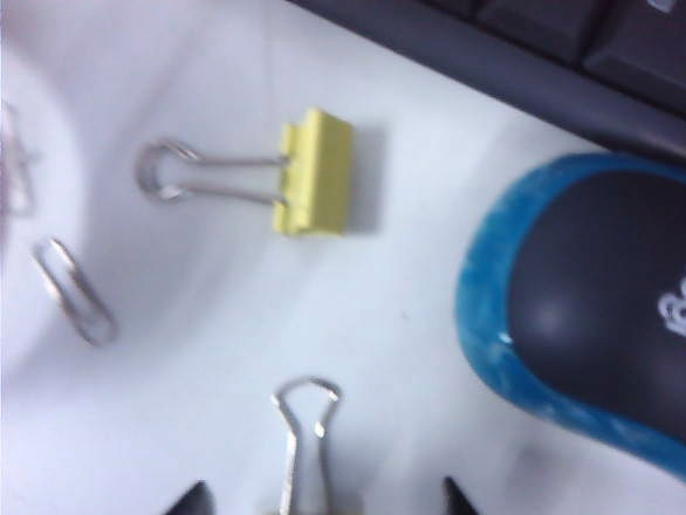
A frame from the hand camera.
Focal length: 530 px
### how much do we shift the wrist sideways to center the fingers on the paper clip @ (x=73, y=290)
Left by 2.5 inches

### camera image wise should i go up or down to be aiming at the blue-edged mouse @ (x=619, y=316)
Up

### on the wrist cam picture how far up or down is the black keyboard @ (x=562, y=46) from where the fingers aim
Up by 2.6 inches

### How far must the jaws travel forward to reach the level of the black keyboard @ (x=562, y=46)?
2.2 inches

